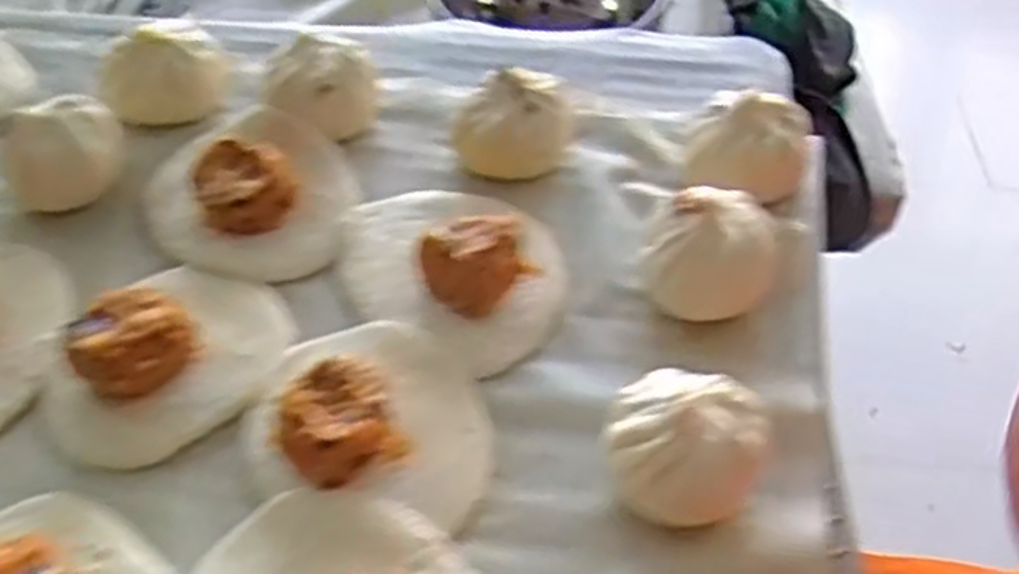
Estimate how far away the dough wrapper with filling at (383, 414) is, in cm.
37.0
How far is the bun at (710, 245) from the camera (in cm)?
41.5
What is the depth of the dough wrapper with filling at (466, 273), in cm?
42.6
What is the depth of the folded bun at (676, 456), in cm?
35.0
